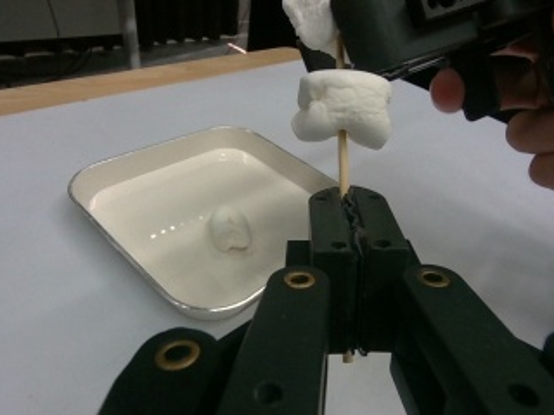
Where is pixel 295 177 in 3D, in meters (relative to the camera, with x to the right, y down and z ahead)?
(0.015, -0.024, 0.296)

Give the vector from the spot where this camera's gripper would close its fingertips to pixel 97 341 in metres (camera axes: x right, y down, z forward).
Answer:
(-0.104, 0.057, 0.073)

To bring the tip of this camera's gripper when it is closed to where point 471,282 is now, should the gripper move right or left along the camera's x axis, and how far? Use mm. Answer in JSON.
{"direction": "right", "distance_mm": 113}

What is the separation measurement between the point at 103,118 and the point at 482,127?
43.2 cm

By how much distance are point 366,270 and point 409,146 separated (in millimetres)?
342

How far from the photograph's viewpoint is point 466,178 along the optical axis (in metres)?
0.352

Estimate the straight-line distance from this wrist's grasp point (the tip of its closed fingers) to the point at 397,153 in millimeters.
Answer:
286

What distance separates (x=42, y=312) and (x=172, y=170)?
0.437ft

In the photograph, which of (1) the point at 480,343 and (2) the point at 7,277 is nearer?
(1) the point at 480,343

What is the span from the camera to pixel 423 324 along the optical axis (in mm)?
62

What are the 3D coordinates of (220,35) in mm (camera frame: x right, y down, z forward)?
(-331, -1030, 2263)

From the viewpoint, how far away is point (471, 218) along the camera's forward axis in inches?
11.91

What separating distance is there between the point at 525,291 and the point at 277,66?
405 mm

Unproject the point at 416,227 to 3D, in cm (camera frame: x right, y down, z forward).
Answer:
(10.8, 1.5, 28.3)

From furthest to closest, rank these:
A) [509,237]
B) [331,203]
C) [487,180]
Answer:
[487,180] > [509,237] > [331,203]

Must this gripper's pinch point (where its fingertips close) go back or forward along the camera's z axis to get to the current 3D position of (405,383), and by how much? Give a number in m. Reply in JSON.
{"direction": "back", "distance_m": 0.040}

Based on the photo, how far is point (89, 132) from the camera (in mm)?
322

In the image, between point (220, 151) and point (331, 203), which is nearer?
point (331, 203)

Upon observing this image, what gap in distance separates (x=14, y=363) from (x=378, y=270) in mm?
173

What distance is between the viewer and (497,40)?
14.3 centimetres

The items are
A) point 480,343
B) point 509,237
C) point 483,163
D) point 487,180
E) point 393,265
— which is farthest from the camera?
point 483,163

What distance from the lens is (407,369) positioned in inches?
2.85

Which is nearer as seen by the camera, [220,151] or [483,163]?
[220,151]

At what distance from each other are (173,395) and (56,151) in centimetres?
29.7

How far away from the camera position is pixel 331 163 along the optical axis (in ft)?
1.108

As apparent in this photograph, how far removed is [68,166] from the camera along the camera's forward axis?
0.284 meters

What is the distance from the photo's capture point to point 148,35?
197.2 centimetres
